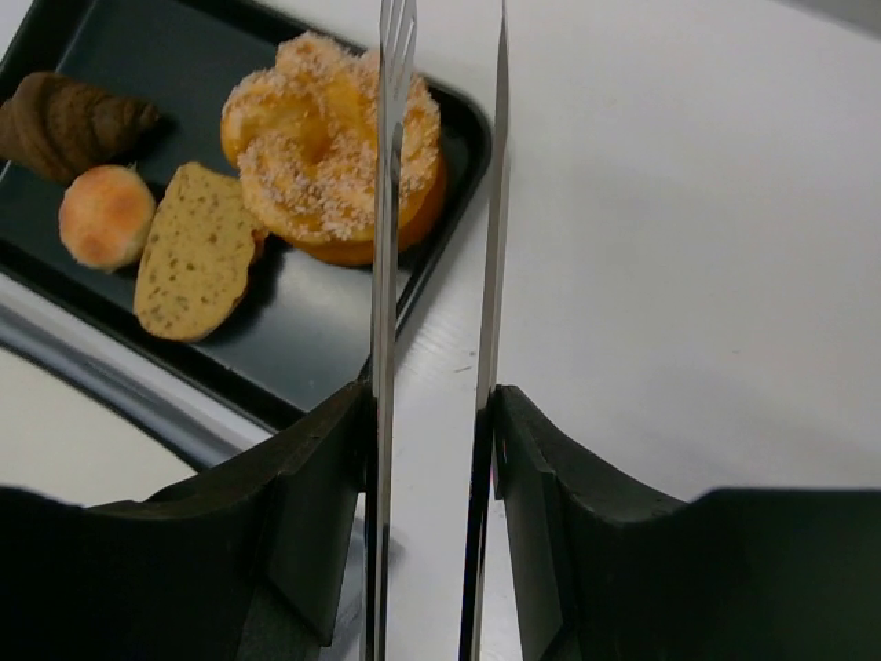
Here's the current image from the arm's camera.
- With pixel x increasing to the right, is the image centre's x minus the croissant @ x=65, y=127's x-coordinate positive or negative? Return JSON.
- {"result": "positive"}
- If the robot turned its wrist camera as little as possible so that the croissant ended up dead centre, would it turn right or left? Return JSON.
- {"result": "left"}
